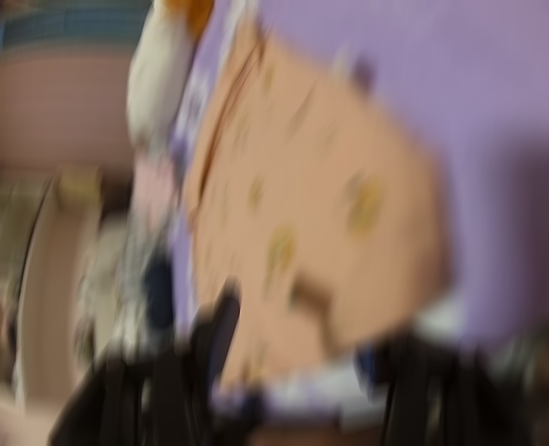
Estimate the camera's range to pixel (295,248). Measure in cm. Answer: About 14.1 centimetres.
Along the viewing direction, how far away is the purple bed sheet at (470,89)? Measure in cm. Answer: About 5.7 centimetres.
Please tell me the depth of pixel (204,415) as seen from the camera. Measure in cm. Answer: About 19.6 centimetres.
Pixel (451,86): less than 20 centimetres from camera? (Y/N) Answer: Y.
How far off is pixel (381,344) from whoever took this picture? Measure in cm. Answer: About 7.3 centimetres.
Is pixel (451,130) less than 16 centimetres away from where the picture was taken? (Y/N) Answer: Y.
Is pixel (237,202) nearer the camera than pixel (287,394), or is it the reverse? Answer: Pixel (287,394).
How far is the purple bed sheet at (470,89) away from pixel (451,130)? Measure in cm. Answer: About 2.0 centimetres.
